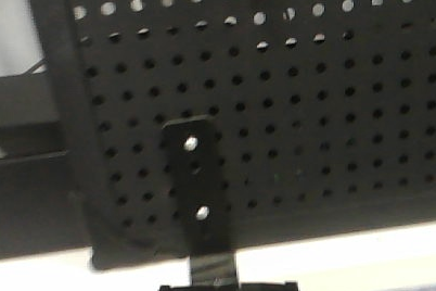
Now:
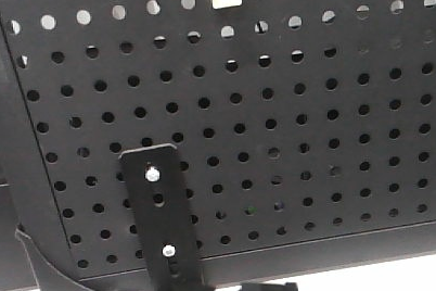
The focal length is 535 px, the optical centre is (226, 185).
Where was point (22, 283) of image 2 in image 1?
[71, 243]
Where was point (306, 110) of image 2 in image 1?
[326, 87]
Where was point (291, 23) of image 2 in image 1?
[315, 10]
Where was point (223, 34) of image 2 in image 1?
[256, 19]
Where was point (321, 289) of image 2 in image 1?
[335, 254]
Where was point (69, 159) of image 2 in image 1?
[120, 128]
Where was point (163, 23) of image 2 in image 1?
[204, 9]
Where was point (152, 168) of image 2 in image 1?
[190, 138]
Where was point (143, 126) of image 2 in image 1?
[184, 100]
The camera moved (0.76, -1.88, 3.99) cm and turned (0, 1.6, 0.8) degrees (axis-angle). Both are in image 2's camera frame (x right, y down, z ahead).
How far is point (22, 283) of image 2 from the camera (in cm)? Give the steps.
Match in image 1: (71, 243)
Lens distortion: small
With the camera's turn undone = (71, 243) rotated by (0, -1.6, -0.8) degrees = (56, 246)
Parallax in y = 246 - 283 = -37 px
Pixels from centre = 246 - 185 = 61 px
Depth = (focal length * move down - pixels from centre * move ahead) / parallax = (535 * (-1.88) - 61 * 3.99) / (-37) = (-1005.8 - 243.39) / (-37) = -1249.19 / (-37) = 33.8 cm
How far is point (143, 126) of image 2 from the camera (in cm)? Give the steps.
Match in image 1: (184, 100)
Lens distortion: small
With the camera's turn undone = (184, 100) rotated by (0, -1.6, -0.8) degrees = (168, 100)
Parallax in y = 100 - 126 = -26 px
Pixels from centre = 100 - 185 = -85 px
Depth = (focal length * move down - pixels from centre * move ahead) / parallax = (535 * (-1.88) - (-85) * 3.99) / (-26) = (-1005.8 - (-339.15)) / (-26) = -666.65 / (-26) = 25.6 cm
